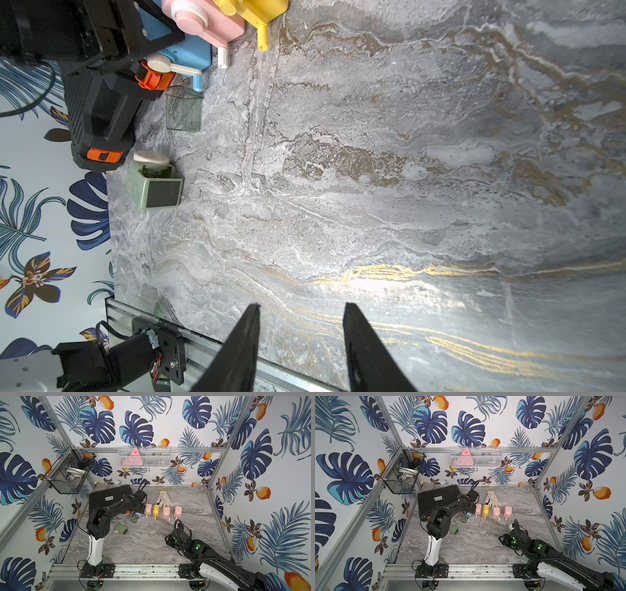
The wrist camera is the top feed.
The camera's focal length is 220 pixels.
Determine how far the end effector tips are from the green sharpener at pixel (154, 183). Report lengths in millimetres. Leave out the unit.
320
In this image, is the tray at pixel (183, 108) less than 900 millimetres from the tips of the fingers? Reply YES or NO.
YES.
